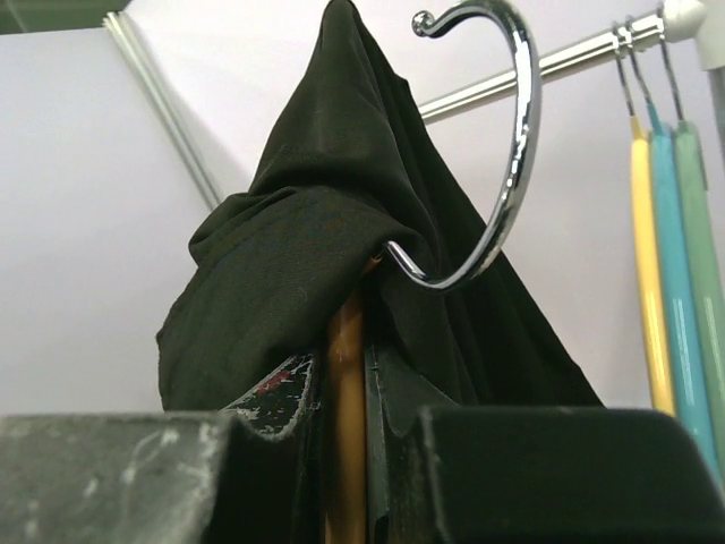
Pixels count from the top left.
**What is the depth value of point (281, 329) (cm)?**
11.0

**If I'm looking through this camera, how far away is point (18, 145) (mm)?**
686

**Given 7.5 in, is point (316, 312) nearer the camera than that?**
Yes

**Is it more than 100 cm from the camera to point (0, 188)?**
No

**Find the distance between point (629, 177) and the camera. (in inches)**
22.1

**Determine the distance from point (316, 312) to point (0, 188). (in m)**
0.786

